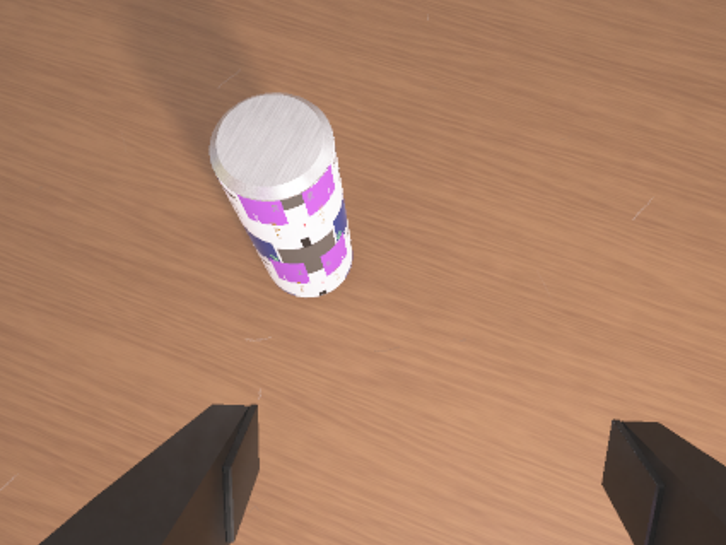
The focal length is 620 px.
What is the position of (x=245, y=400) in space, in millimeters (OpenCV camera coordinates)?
(-67, 74, 356)

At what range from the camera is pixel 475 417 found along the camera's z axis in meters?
0.346

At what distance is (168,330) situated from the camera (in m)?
0.374

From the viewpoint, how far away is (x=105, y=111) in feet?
1.417

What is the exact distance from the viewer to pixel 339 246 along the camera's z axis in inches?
13.02

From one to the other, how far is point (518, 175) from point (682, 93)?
132mm

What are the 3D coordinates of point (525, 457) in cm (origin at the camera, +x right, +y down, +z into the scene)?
(9.0, 10.2, 33.7)

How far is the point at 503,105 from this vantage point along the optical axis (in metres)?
0.419

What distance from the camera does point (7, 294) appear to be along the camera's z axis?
0.387 metres

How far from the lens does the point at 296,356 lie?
0.364 metres

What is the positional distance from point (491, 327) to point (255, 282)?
14.6 cm

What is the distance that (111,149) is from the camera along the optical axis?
42.1 cm

